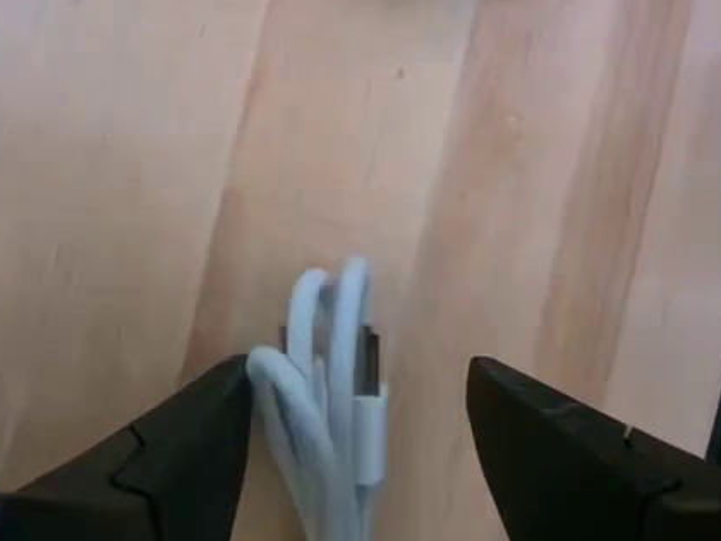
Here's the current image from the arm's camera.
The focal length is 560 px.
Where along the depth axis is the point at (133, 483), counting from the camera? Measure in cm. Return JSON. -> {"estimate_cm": 5.7}
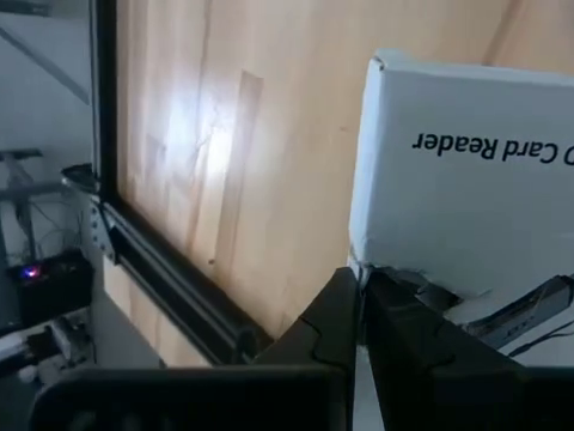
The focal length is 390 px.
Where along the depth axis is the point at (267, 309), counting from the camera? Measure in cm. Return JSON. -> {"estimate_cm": 33.6}
